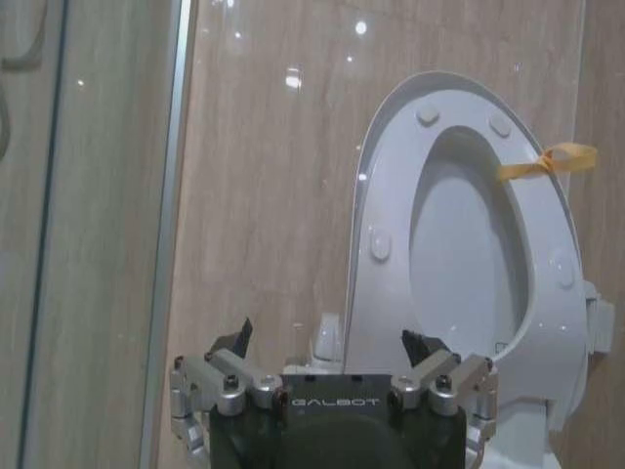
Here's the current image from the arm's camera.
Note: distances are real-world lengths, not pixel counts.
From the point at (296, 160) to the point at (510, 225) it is 48.4 centimetres.
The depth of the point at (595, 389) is 73.0 centimetres.
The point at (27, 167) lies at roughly 78.0 centimetres from the camera.
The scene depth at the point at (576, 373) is 46.6 centimetres.
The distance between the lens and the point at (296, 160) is 80.3 centimetres.
